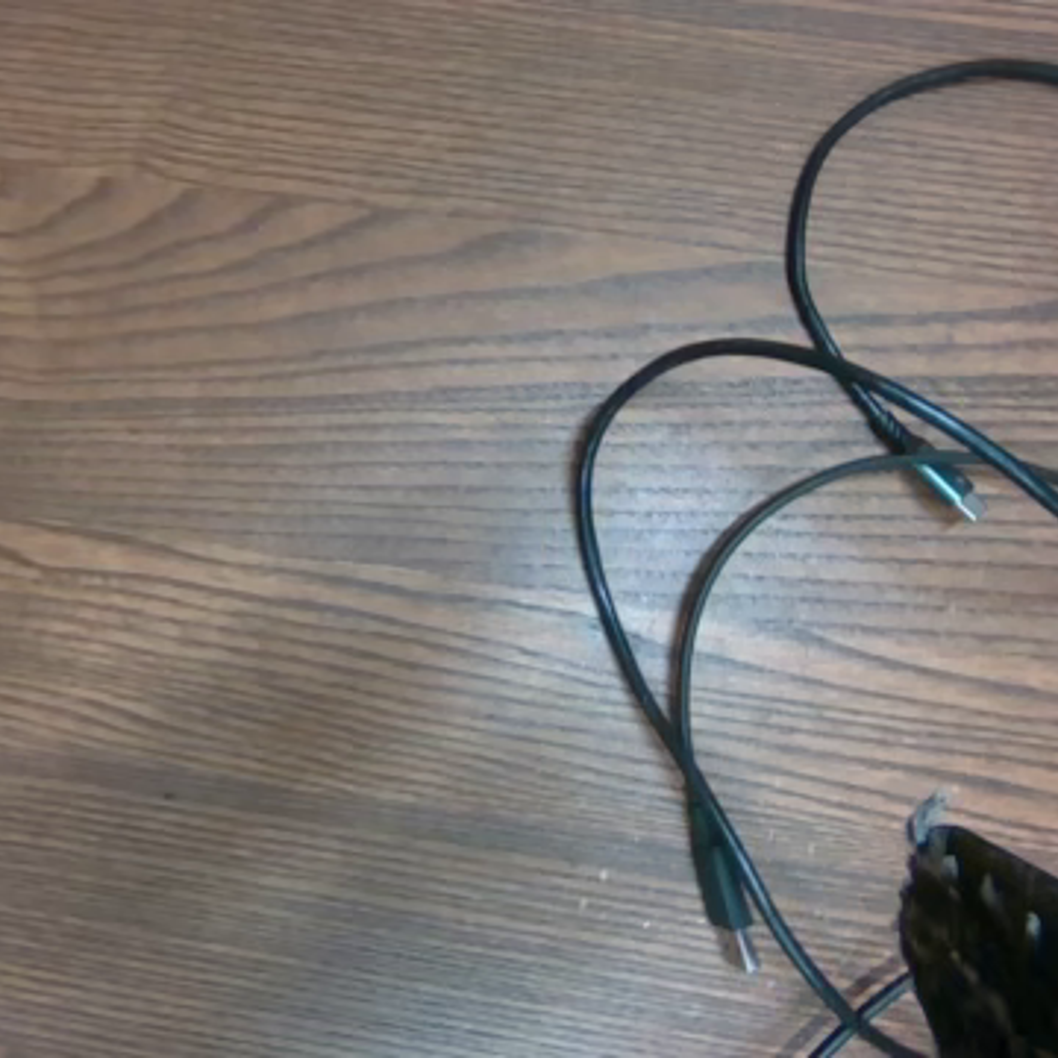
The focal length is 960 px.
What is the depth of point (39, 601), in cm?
31.0
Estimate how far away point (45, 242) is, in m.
0.33
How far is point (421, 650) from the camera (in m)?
0.30
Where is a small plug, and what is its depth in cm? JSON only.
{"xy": [724, 900], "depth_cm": 29.1}
